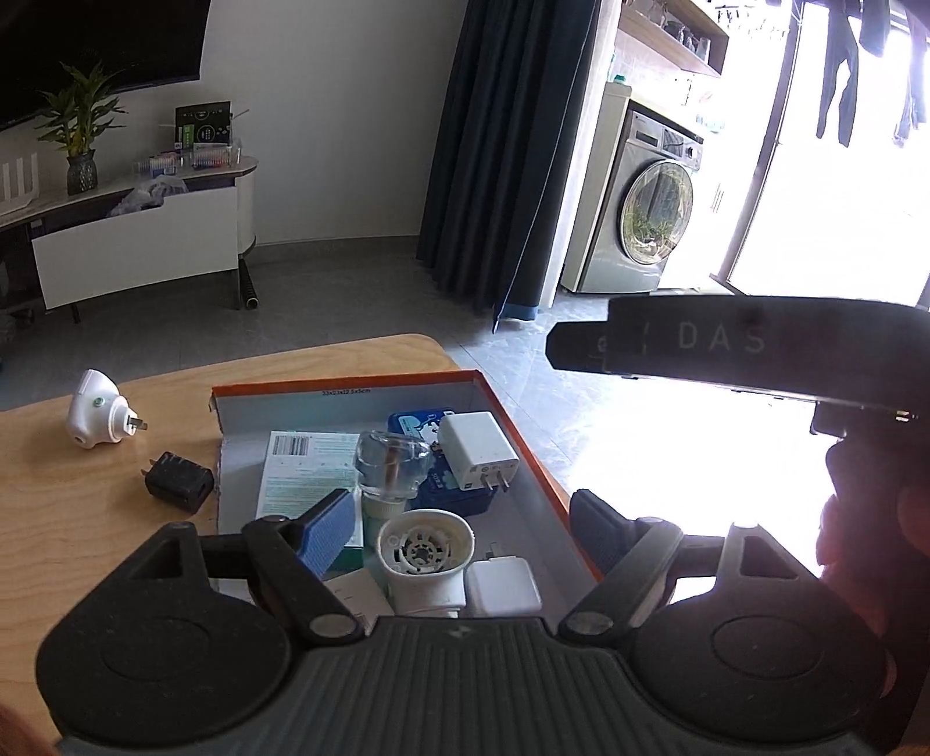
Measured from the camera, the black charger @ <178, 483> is 25.1 centimeters away.
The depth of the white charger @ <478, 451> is 27.7 centimeters.
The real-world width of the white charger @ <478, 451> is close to 4.2 centimeters.
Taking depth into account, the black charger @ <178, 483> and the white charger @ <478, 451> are 21.1 centimeters apart.
